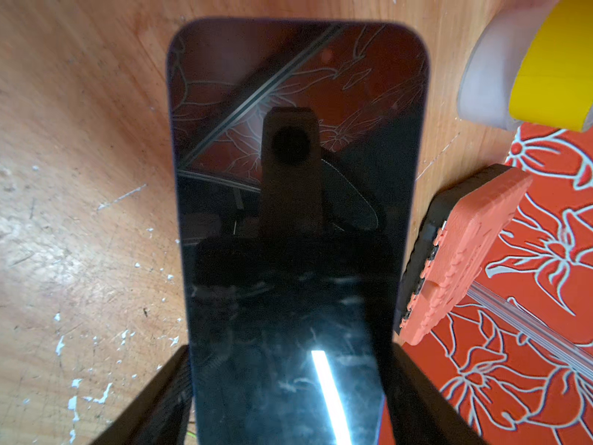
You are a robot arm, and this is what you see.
Which one's further back, the spot at pixel (571, 349) or the spot at pixel (113, 36)? Use a full sentence.
=> Of the spot at pixel (571, 349) and the spot at pixel (113, 36), the one farther from the camera is the spot at pixel (571, 349).
Determine the distance from the spot at pixel (143, 404) to the spot at pixel (159, 119). Use a full sentence.
=> Measured in 3D, the distance from the spot at pixel (143, 404) to the spot at pixel (159, 119) is 9.7 cm.
What's the range from the camera to the spot at pixel (394, 420)? Use a full sentence.
=> Seen from the camera, the spot at pixel (394, 420) lies at a depth of 8.7 cm.
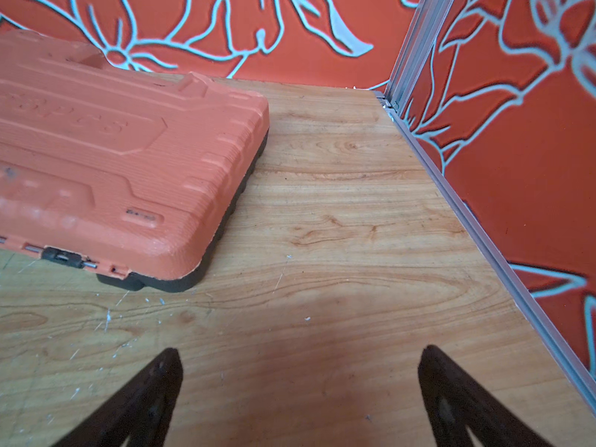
Which one's further back, the spot at pixel (319, 129) or the spot at pixel (246, 98)? Use a full sentence.
=> Of the spot at pixel (319, 129) and the spot at pixel (246, 98), the one farther from the camera is the spot at pixel (319, 129).
Determine the distance from the spot at pixel (453, 394) to the spot at pixel (246, 98). Use a full sentence.
=> Measured in 3D, the distance from the spot at pixel (453, 394) to the spot at pixel (246, 98) is 25.7 cm.
What's the range from the camera to the spot at pixel (483, 83)? Use a full sentence.
=> Seen from the camera, the spot at pixel (483, 83) lies at a depth of 30.7 cm.
